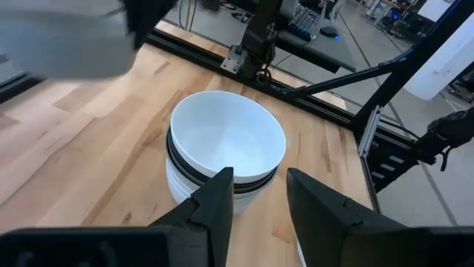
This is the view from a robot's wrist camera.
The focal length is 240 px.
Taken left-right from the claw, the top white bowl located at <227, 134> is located one inch left.
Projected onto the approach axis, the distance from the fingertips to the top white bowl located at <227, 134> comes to ten inches.
